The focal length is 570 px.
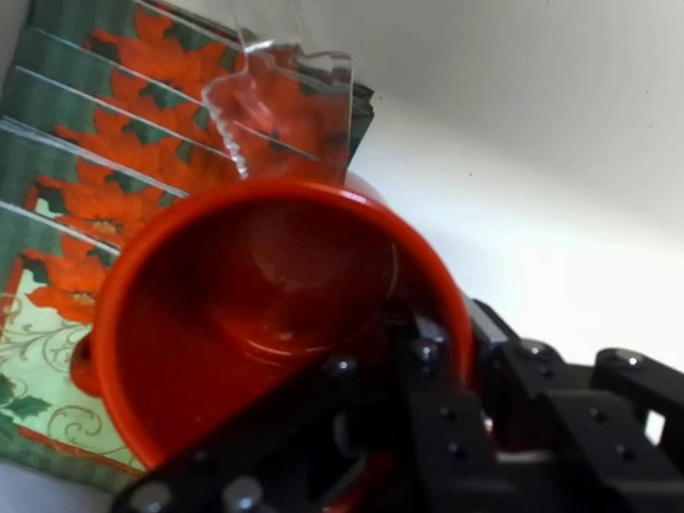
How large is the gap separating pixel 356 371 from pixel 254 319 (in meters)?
0.095

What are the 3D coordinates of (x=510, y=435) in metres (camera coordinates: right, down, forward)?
(0.038, 0.040, 0.130)

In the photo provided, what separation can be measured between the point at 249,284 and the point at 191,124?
0.231 ft

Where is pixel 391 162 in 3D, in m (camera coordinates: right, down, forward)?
(0.020, -0.039, 0.240)

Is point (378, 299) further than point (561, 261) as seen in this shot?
No

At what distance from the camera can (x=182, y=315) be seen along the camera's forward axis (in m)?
0.187

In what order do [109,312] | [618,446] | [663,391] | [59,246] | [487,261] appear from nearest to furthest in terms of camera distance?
[618,446] → [663,391] → [109,312] → [59,246] → [487,261]

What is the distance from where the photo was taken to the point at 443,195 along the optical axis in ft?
0.815

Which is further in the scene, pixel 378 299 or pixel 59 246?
pixel 59 246

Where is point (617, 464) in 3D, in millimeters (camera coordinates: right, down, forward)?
(42, 31, 88)

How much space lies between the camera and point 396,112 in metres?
0.231

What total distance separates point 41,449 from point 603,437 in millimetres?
259

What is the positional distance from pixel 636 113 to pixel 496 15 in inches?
2.93

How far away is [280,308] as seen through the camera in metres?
0.211

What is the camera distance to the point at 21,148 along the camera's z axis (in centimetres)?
22.1

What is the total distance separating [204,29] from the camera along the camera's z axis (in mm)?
213

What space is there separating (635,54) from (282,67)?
13.8 centimetres

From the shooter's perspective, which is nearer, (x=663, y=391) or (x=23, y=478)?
(x=663, y=391)

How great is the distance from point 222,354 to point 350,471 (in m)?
0.088

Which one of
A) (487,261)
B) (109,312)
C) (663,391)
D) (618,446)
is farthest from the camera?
(487,261)

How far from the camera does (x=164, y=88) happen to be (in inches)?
8.69

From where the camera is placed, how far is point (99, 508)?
0.933 feet

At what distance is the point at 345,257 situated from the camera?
0.207m
